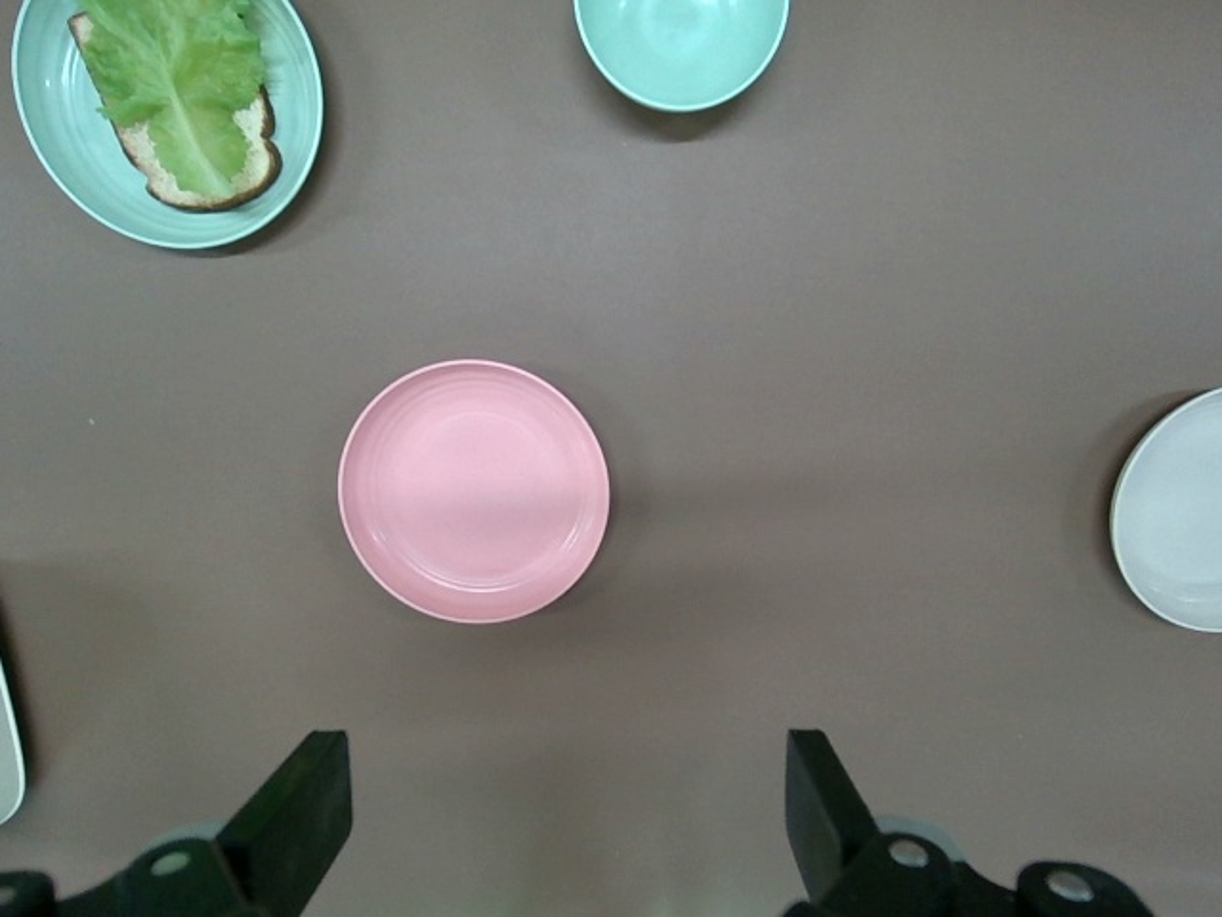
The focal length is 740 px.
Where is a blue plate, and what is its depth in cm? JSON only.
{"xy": [676, 56], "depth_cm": 50.1}
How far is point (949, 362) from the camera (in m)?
0.552
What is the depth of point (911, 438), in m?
0.563
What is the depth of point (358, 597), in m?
0.579
